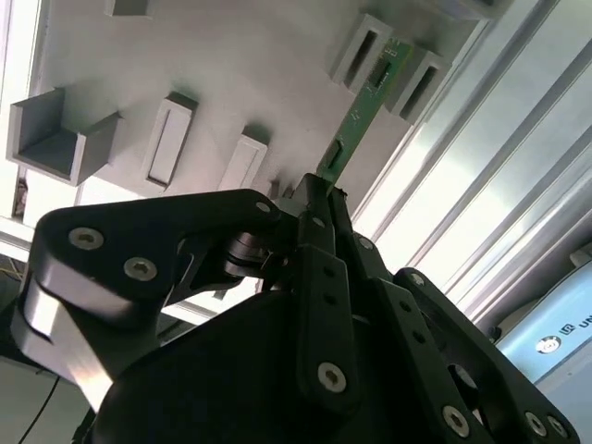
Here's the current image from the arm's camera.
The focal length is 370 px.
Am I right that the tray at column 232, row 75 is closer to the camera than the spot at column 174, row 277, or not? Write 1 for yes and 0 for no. 0
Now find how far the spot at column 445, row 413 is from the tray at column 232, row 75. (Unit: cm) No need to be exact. About 19 centimetres.
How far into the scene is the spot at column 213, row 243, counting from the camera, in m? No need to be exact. About 0.10 metres.
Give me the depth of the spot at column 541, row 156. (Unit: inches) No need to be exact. About 9 inches.
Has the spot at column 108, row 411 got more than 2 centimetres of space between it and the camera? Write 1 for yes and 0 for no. 1
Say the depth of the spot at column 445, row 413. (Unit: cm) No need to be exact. About 7 centimetres.
